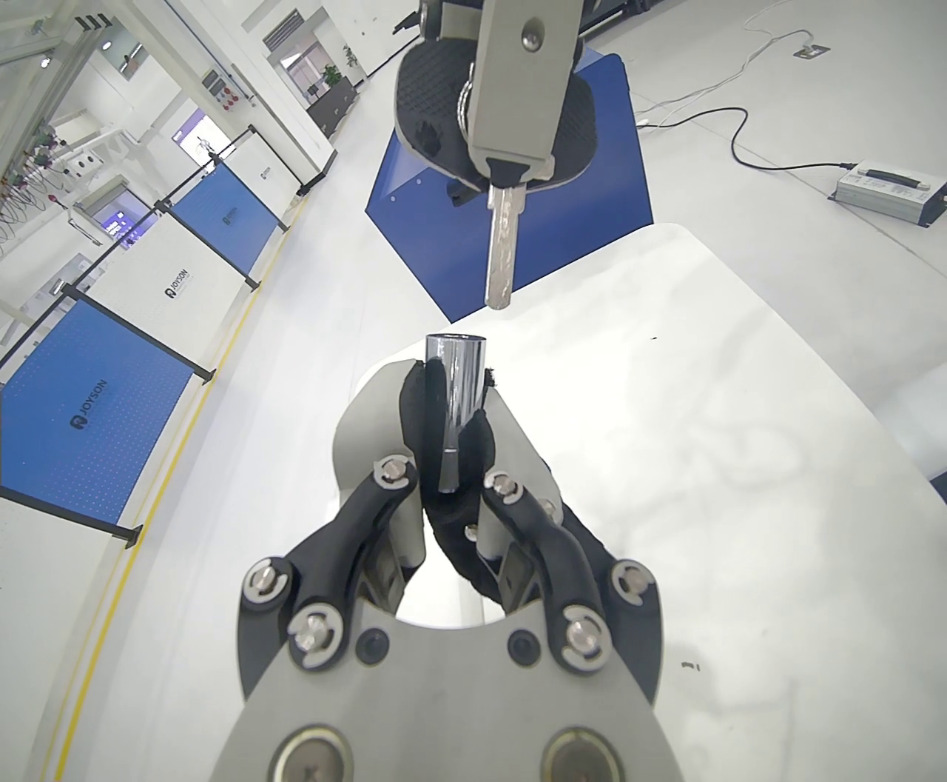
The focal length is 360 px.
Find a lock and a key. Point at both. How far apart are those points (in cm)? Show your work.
Lock: pixel (458, 370), depth ~ 10.5 cm
Key: pixel (502, 244), depth ~ 9.9 cm
Gap in the image plane ~ 3.7 cm
Depth gap = 10.5 - 9.9 = 0.6 cm
Total distance = sqrt(gap in the image plane**2 + depth gap**2) = sqrt(3.7**2 + 0.6**2) = 3.7 cm
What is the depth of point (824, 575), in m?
0.231
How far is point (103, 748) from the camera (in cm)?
133.6
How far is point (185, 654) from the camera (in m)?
1.399
